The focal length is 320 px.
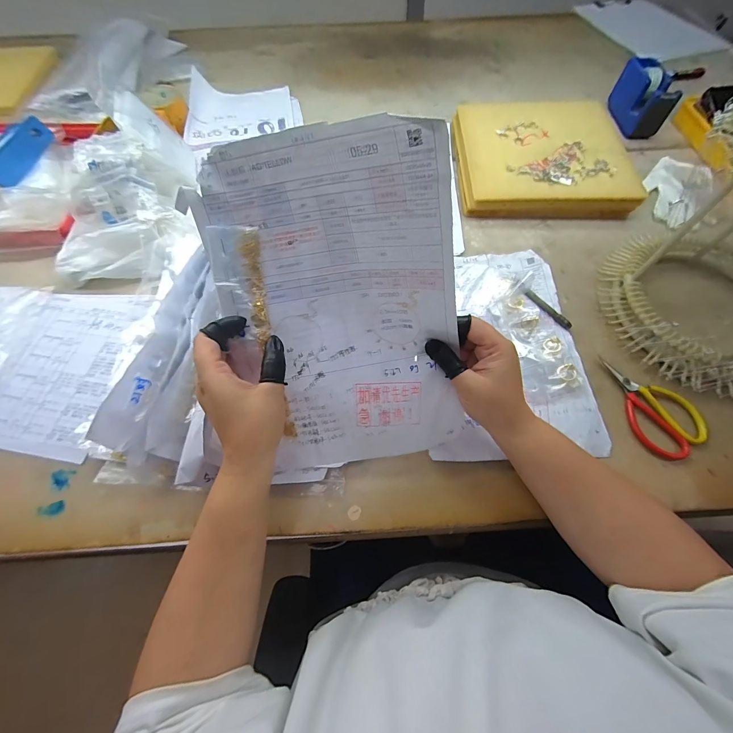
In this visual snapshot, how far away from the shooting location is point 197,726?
0.683ft

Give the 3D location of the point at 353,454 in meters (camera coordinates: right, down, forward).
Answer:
(-0.013, 0.091, 0.335)

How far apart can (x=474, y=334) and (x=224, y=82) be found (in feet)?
2.83

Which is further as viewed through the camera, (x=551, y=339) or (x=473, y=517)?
(x=551, y=339)

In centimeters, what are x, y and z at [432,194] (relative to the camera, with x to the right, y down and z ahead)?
(4.5, -11.7, 22.0)

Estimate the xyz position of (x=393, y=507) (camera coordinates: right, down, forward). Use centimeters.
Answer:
(2.8, 14.5, 33.4)

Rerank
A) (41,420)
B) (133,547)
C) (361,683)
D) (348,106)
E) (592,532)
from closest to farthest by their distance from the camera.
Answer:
1. (361,683)
2. (592,532)
3. (133,547)
4. (41,420)
5. (348,106)

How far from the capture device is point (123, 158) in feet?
1.49

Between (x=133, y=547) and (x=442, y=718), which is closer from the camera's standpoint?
(x=442, y=718)

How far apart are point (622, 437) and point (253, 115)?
83.4cm

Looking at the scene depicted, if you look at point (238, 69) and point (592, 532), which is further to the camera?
point (238, 69)

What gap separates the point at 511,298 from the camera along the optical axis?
431 mm

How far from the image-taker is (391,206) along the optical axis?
0.784 ft

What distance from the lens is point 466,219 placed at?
52.4 cm

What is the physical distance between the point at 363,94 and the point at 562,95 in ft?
1.36

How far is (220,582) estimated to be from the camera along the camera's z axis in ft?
0.80

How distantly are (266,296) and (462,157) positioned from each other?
1.534 feet

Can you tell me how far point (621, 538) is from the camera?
0.871 feet

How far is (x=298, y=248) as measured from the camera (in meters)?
0.28

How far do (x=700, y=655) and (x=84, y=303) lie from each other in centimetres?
71.6

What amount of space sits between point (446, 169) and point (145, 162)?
0.50m

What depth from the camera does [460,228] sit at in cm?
50.2

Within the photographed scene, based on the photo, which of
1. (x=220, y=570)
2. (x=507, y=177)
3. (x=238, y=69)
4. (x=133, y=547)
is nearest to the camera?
(x=220, y=570)
